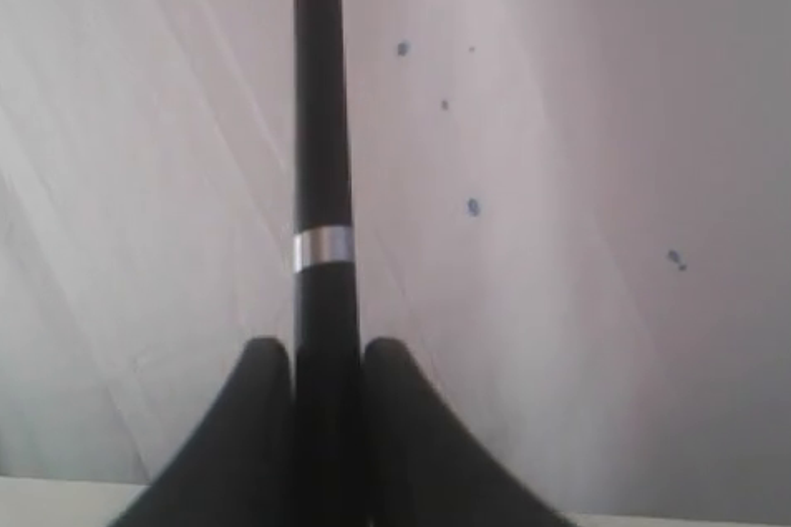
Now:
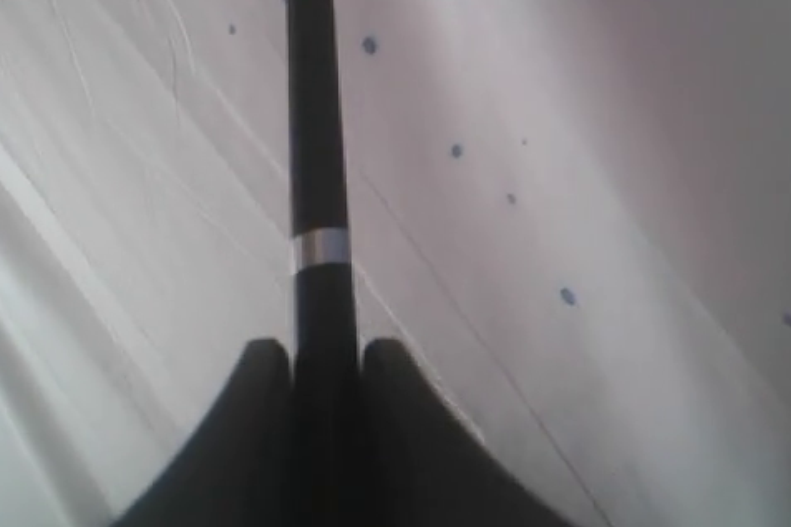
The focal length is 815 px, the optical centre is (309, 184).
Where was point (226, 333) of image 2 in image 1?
[127, 197]
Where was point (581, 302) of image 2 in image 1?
[484, 214]
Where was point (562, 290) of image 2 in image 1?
[470, 201]
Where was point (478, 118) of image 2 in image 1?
[431, 19]
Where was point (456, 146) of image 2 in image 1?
[404, 44]
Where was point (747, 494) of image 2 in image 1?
[587, 408]
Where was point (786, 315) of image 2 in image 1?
[664, 250]
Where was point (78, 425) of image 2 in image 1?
out of view
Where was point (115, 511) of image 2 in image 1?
out of view
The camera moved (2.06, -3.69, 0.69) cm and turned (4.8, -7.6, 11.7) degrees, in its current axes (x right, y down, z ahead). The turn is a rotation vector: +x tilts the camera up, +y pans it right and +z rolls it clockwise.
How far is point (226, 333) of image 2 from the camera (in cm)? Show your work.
Match in image 1: (127, 197)
Lens distortion: small
With the camera's turn undone = (127, 197) rotated by (-4.8, 7.6, -11.7) degrees = (250, 290)
Shift in y = 290 − 333 = -43 px
Pixels from centre = 290 − 184 = 106 px
Depth = (focal length × move down − pixels from centre × move ahead) ÷ shift = (815 × (-3.69) − 106 × 0.69) ÷ (-43) = (-3007.35 − 73.14) ÷ (-43) = -3080.49 ÷ (-43) = 71.6 cm
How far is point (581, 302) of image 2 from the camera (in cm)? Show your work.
Match in image 1: (484, 214)
Lens distortion: small
With the camera's turn undone = (484, 214) rotated by (-4.8, 7.6, -11.7) degrees = (611, 236)
Shift in y = 236 − 302 = -66 px
Pixels from centre = 236 − 184 = 52 px
Depth = (focal length × move down − pixels from centre × move ahead) ÷ shift = (815 × (-3.69) − 52 × 0.69) ÷ (-66) = (-3007.35 − 35.88) ÷ (-66) = -3043.23 ÷ (-66) = 46.1 cm
